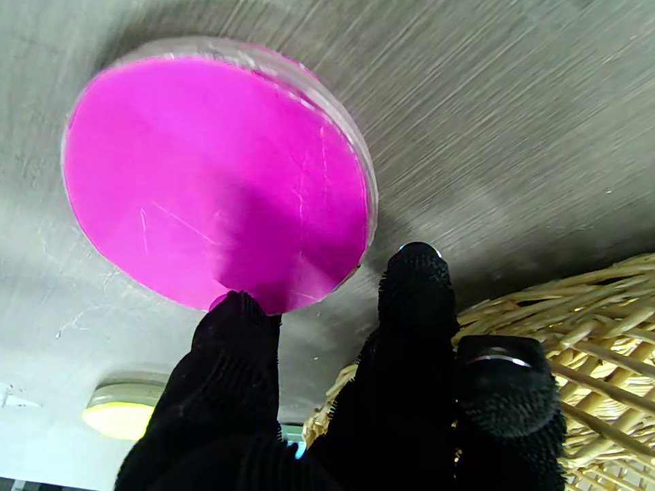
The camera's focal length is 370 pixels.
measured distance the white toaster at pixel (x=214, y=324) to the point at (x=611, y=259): not visible
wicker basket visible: yes
